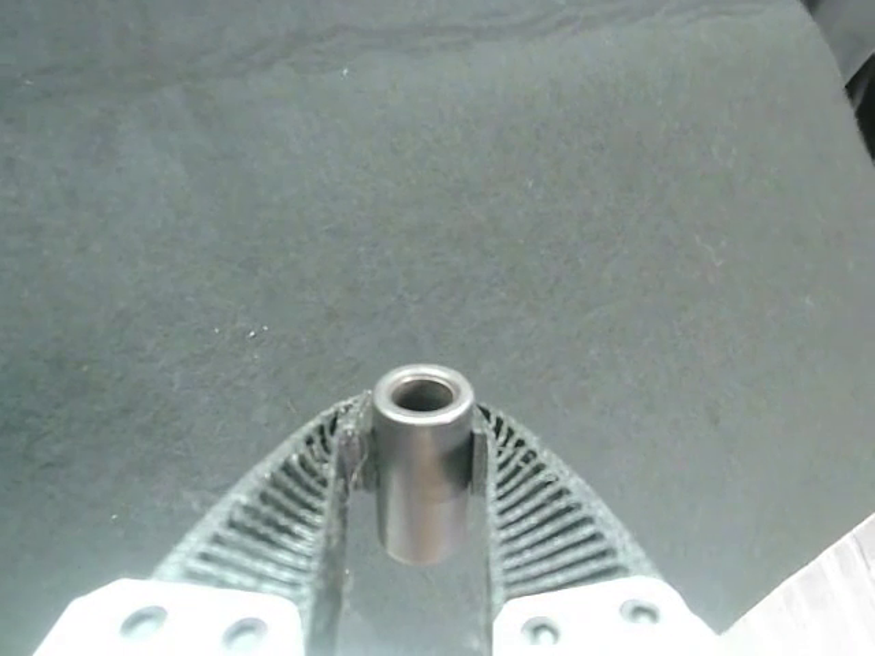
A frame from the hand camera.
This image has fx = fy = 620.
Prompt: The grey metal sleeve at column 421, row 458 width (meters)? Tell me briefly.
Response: Around 0.02 meters, I'd say.

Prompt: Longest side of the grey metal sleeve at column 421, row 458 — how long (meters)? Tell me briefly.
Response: That's around 0.04 meters.

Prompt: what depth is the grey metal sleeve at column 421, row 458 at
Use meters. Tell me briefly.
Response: Its depth is about 0.12 meters.

